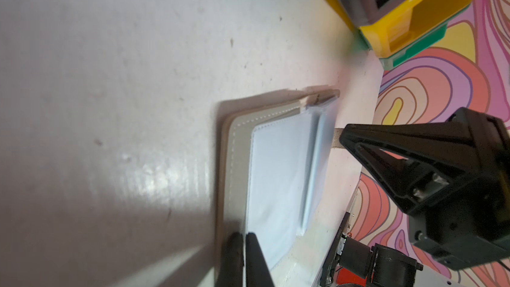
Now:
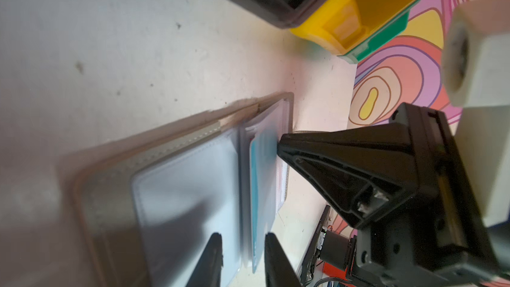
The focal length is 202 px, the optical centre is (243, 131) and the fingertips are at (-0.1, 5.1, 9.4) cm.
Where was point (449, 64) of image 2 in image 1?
out of view
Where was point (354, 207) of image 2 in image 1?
[409, 193]
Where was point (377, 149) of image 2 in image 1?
[440, 141]
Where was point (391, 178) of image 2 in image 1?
[454, 163]
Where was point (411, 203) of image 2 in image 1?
[471, 188]
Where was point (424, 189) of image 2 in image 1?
[486, 174]
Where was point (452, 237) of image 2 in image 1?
out of view
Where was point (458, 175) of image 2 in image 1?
out of view
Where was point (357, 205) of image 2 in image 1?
[412, 191]
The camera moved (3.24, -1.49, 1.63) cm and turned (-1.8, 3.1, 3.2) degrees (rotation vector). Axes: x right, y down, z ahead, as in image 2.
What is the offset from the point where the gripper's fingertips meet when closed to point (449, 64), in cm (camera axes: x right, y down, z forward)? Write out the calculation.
In image 1: out of view, so can't triangulate
Estimated depth ~ 8.7 cm
Right of the camera ~ 8.9 cm
Down from the camera ~ -2.7 cm
From the fingertips = (right, down, depth) - fingertips = (8.9, -2.7, 8.7) - (-0.1, 5.1, 9.4) = (9.0, -7.8, -0.7) cm
Would the fingertips close on that exact spot? no
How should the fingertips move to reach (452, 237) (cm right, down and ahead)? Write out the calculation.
In image 1: out of view, so can't triangulate
Estimated depth ~ 9.4 cm
Right of the camera ~ 9.8 cm
Down from the camera ~ 4.7 cm
From the fingertips = (right, down, depth) - fingertips = (9.8, 4.7, 9.4) - (-0.1, 5.1, 9.4) = (9.9, -0.4, 0.0) cm
Would the fingertips close on that exact spot? no
